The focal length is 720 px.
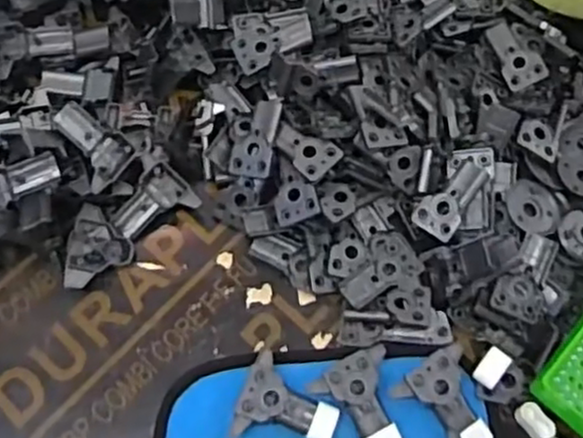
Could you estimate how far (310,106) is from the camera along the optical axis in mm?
557

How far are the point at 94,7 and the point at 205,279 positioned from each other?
0.844 ft

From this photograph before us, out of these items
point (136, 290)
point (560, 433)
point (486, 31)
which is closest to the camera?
point (560, 433)

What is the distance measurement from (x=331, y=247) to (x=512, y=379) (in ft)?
0.501

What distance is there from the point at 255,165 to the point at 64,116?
0.459ft

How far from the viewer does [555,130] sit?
537 mm

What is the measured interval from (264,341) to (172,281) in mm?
80

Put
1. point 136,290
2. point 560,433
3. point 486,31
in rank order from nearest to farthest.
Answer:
point 560,433, point 136,290, point 486,31

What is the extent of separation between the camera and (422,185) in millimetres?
524

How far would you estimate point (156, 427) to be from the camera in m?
0.481

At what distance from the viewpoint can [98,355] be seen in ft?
1.645

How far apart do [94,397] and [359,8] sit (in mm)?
353

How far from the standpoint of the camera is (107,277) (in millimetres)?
520

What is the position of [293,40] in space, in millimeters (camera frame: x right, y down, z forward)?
(2, -140, 555)

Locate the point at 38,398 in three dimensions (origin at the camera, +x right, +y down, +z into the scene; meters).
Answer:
(-0.168, 0.119, 0.489)

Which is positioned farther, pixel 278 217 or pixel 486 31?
pixel 486 31

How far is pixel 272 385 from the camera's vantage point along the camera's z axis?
0.474 meters

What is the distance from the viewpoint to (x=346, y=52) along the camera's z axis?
564 millimetres

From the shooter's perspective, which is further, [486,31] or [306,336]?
[486,31]

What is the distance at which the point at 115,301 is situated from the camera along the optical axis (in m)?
0.516

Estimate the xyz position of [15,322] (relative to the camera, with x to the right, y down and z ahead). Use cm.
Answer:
(-19.1, 7.1, 50.8)

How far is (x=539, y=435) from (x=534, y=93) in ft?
0.841
